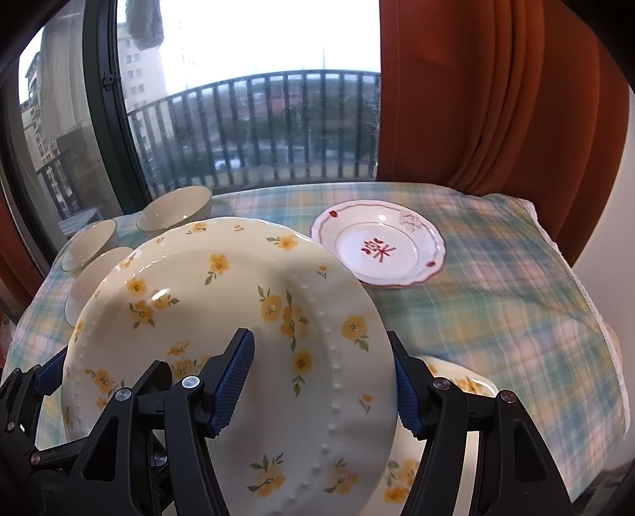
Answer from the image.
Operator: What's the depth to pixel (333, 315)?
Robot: The depth is 10 cm.
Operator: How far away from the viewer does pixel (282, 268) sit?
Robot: About 12 cm from the camera.
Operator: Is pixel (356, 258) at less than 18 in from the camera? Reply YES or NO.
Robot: YES
